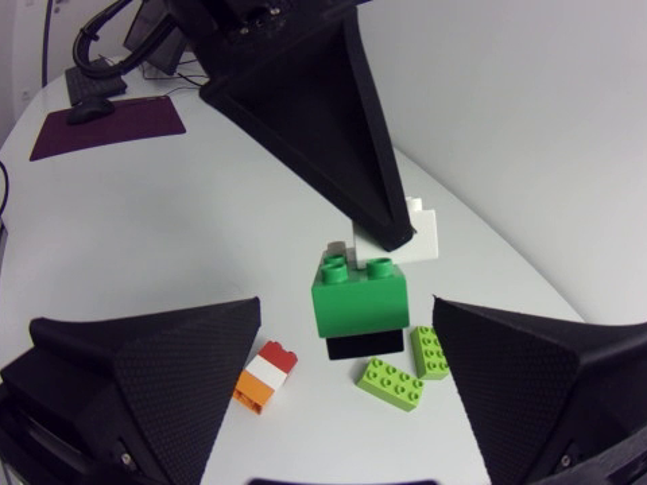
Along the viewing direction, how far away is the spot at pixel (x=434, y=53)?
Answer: Depth: 62.2 cm.
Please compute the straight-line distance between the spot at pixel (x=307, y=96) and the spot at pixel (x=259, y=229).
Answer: Somewhere around 33.8 cm.
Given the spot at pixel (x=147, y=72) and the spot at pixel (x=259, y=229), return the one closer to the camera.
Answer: Pretty sure it's the spot at pixel (x=259, y=229).
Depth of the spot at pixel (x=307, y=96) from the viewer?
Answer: Looks like 8.5 cm.
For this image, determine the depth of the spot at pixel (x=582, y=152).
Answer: Roughly 41.5 cm.
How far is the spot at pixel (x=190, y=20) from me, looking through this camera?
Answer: 5.8 cm, roughly.
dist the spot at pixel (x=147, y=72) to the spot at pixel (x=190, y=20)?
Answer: ~106.0 cm
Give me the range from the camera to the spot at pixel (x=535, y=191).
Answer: 52.4 cm.
